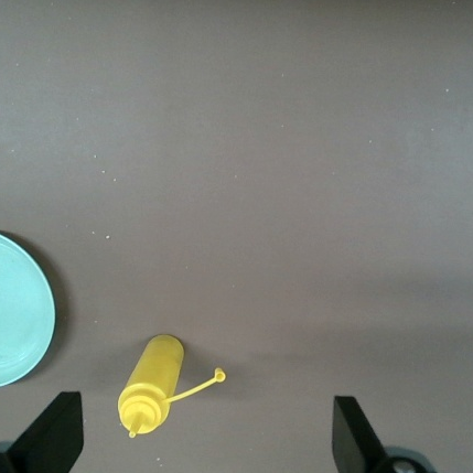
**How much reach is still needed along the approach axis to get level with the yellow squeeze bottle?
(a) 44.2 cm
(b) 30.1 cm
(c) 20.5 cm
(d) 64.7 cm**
c

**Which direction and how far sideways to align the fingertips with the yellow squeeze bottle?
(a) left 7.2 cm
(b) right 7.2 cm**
a

